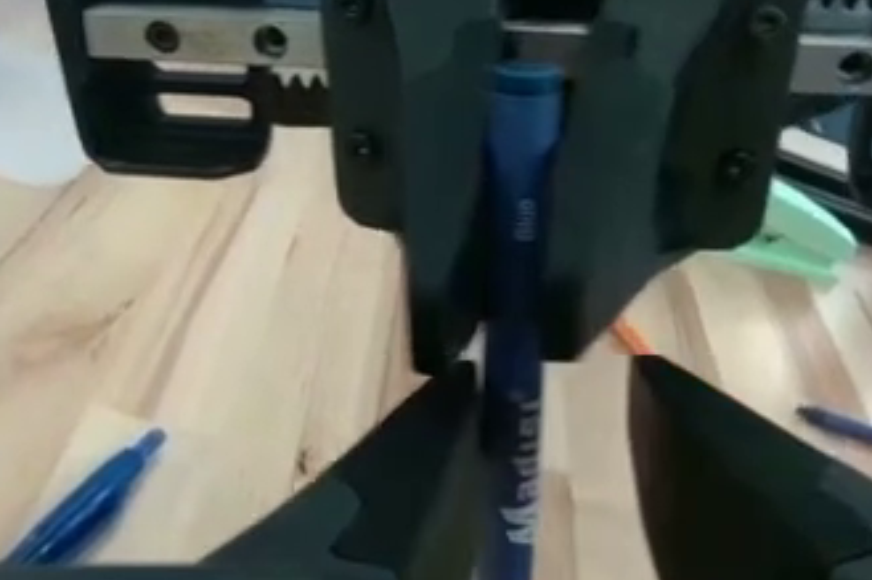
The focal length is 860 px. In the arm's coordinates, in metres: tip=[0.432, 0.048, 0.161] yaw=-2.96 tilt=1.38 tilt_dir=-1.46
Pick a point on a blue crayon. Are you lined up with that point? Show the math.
Blue crayon: at (512, 266)
Where the gripper would land if lowered straight down: (552, 396)
Gap right in the picture ≈ -0.014 m
Gap up in the picture ≈ -0.009 m (as if seen from straight overhead; perspective puts the point's pixel above the landing spot)
Picture right, in the arm's axes = (cos(yaw), sin(yaw)) = (cos(-2.96), sin(-2.96)) = (-0.984, -0.181)
Picture up, in the arm's axes = (-sin(yaw), cos(yaw)) = (0.181, -0.984)
Move = gap right · picture right + gap up · picture up = -0.014 · (-0.984, -0.181) + (-0.009) · (0.181, -0.984) = (0.012, 0.011) m
New position = tip + move = (0.432, 0.048) + (0.012, 0.011) = (0.444, 0.059) m
Length of the move = √(0.012² + 0.011²) = 0.016 m
Lined up (within 0.02 m)? 0.016 < 0.02, so yes
